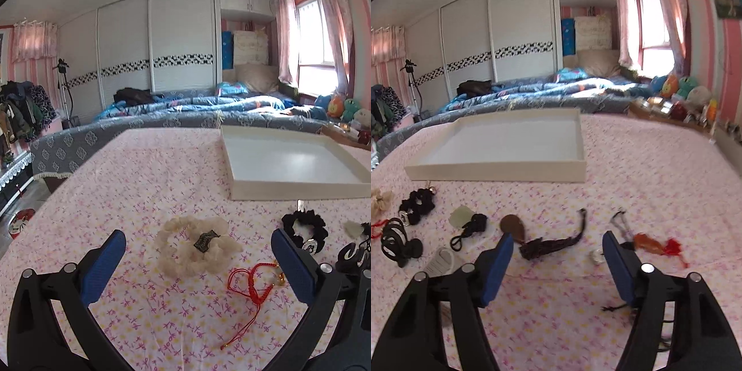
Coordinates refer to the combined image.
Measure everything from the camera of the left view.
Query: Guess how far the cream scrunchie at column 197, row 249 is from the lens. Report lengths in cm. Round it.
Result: 17
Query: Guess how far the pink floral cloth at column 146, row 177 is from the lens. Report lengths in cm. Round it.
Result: 30
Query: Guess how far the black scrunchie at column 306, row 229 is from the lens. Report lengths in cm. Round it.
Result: 18
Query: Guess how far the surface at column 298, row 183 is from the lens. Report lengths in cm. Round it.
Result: 21
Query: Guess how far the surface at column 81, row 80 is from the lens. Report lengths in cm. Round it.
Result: 235
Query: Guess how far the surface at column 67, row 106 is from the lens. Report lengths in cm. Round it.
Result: 245
